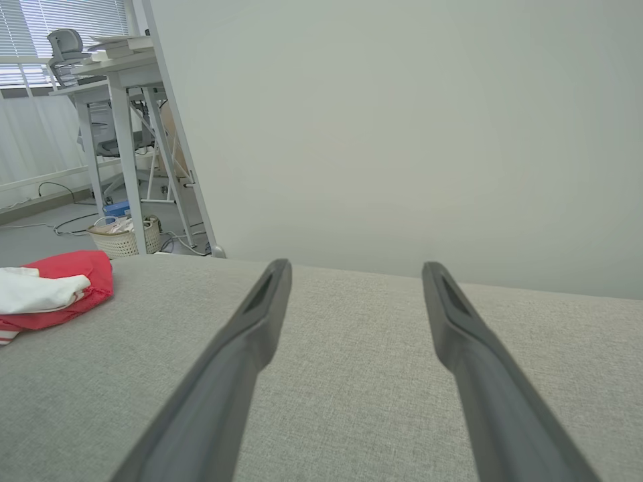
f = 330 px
How much more distant from the viewpoint is the point at 40,114 than the garment at 11,301? Round it. Say it as you would aloud.
Two hundred thirty centimetres
Tell me how far into the scene the point at 38,212 sits, measured from the camera. Round it. Say it as you would aloud.
Two hundred seventy-four centimetres
The point at 285,227 or the point at 607,397, farther from camera?
The point at 285,227
Distance, the garment at 11,301 to the point at 621,260? Round it. Say it as you would aloud.
Eighty-five centimetres
Q: distance between the point at 41,171 and the point at 38,212? Round it. Say it as you would aloud.
Thirty-five centimetres
What distance separates the point at 14,187 from the point at 285,227? Round it. Say it as you would aloud.
Two hundred ninety-six centimetres
How far does the camera sit from the point at 41,171? Round it. Say it as you would aloud.
Two hundred seventy-nine centimetres
